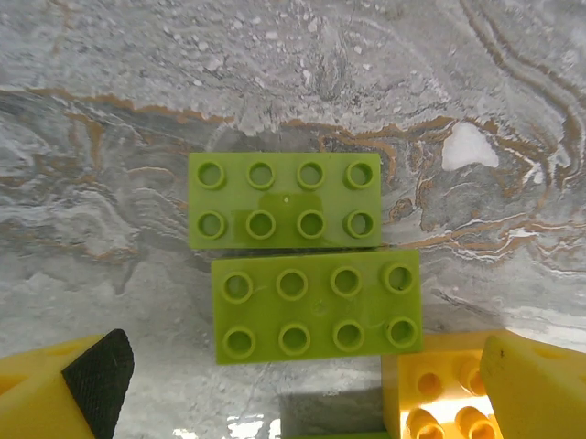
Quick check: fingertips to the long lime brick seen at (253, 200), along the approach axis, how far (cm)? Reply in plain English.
Along where the gripper points, the separation between its tips and the long lime brick seen at (253, 200) is 3.9 centimetres.

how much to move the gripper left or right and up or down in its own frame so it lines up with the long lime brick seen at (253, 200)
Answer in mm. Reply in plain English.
The alignment correction needed for the long lime brick seen at (253, 200) in the end effector's frame is 16 millimetres to the left and 27 millimetres up.

